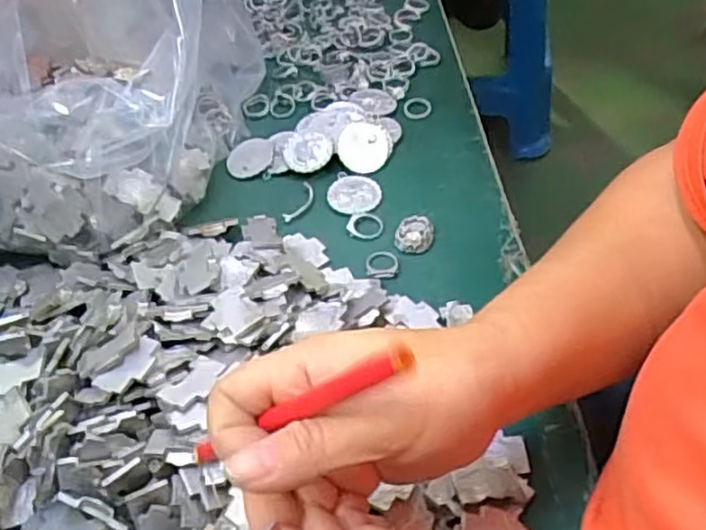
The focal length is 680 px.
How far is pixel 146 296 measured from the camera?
1.343 ft

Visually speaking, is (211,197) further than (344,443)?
Yes

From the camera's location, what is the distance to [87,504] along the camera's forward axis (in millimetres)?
313

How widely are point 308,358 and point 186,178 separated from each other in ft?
0.871

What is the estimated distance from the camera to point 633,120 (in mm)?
1474

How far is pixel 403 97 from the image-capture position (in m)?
0.537

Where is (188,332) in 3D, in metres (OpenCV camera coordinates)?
(-0.092, 0.038, 0.378)

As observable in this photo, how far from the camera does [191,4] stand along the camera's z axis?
397 mm

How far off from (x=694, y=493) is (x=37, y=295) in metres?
0.380

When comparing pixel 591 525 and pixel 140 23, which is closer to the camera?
pixel 591 525

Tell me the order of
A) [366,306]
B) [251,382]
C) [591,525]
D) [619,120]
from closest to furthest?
[251,382], [591,525], [366,306], [619,120]

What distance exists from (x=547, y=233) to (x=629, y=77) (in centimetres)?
38.1

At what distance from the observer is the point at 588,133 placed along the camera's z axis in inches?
57.21

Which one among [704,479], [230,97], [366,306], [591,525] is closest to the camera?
[704,479]

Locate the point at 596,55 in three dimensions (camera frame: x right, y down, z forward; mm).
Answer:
(528, -454, 1464)

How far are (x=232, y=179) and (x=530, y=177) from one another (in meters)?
1.073

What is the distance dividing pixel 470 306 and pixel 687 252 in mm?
137

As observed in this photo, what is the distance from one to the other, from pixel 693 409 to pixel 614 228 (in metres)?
0.108

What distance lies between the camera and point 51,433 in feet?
1.078

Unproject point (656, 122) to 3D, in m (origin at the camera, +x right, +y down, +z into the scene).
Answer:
(0.663, -0.312, 1.477)

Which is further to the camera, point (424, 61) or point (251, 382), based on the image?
point (424, 61)

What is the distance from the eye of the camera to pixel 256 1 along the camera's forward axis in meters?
0.635

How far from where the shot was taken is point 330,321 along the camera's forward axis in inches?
15.06
